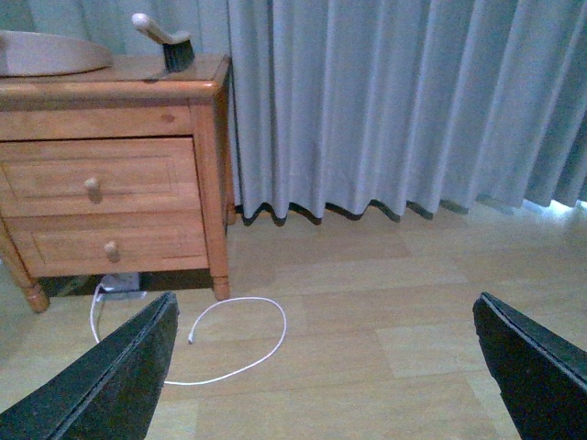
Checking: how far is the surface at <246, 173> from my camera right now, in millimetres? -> 1005 mm.
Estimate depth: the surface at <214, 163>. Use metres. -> 0.681 m.
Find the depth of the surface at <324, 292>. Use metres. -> 0.918 m.
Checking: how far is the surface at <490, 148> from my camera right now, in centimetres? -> 103.3 cm.
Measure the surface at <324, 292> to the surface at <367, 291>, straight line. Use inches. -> 4.4 in.
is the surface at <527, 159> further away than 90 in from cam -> No.
